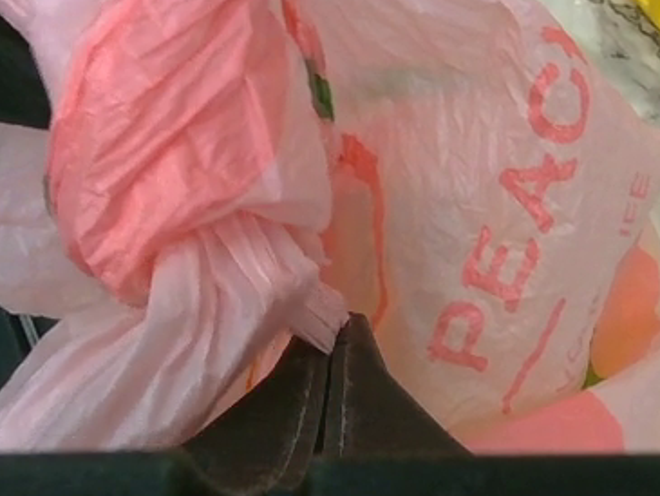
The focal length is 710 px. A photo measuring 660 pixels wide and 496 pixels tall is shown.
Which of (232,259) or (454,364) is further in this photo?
(454,364)

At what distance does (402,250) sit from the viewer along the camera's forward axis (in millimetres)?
148

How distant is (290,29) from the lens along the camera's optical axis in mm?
104

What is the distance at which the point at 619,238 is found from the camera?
0.16 meters

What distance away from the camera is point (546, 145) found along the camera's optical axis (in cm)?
14.5

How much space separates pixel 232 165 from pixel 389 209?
2.36 inches

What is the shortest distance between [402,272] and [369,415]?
2.40 inches

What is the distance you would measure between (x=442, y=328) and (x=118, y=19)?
91 millimetres

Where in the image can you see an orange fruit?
[624, 306]

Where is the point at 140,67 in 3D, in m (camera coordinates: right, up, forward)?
(-0.024, 0.022, 0.089)

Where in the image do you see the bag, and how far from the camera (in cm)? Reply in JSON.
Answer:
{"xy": [507, 198], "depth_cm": 14.6}

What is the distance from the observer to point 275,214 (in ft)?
0.31

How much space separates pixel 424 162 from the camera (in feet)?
0.48

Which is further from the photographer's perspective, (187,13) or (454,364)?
(454,364)

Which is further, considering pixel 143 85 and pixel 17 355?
pixel 17 355

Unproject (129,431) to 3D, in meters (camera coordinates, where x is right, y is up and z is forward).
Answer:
(-0.024, -0.022, 0.088)

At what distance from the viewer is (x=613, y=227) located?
0.16 metres

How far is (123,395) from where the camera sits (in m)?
0.09

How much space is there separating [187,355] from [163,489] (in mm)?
54
